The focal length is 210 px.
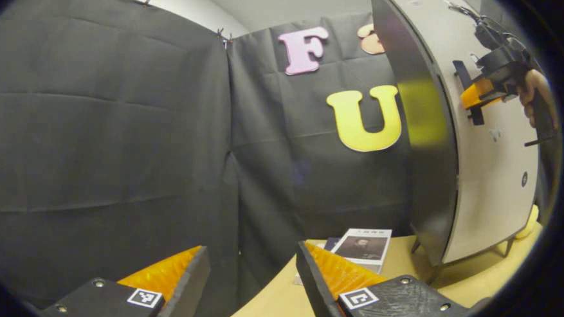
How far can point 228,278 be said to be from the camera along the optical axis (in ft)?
3.018

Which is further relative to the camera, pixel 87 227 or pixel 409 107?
pixel 409 107

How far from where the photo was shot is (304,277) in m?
0.118

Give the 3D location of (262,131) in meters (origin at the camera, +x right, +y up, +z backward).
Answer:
(-0.104, 0.167, -1.107)

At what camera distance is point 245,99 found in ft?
3.742

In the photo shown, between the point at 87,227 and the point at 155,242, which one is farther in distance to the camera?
the point at 155,242

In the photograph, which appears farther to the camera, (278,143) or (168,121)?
(278,143)

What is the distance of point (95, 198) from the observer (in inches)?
17.51

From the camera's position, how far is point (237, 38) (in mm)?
1191

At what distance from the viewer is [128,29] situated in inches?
22.15

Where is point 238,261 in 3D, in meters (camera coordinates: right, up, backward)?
(-0.224, -0.666, -1.012)

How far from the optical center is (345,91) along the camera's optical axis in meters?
0.989

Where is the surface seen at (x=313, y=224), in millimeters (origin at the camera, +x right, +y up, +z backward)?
(173, -391, -1019)

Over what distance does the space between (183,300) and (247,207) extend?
42.45 inches

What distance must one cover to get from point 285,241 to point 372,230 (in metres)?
0.531

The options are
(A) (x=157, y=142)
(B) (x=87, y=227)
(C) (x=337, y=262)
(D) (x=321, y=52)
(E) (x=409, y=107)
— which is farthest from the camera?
(D) (x=321, y=52)

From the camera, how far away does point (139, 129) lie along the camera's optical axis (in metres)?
0.639

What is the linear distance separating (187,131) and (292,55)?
0.791 m

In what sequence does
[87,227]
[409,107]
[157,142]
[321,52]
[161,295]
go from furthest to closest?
[321,52]
[157,142]
[409,107]
[87,227]
[161,295]

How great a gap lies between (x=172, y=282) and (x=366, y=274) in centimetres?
11.1

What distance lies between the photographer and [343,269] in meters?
0.107

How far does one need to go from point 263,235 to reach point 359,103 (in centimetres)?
96.6

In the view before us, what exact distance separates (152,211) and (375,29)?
1267 millimetres
